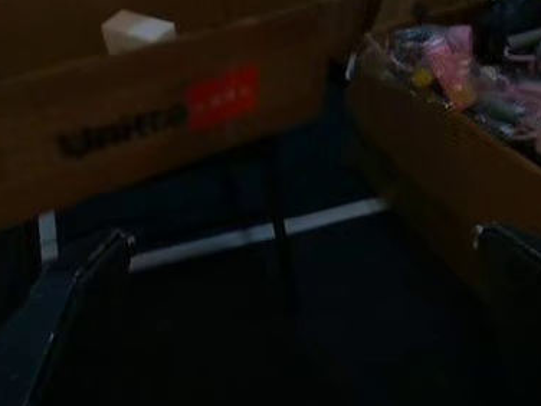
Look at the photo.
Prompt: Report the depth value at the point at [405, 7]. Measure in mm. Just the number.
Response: 1261

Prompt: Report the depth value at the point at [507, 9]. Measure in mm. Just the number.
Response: 1039

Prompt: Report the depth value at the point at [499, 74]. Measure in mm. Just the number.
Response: 956

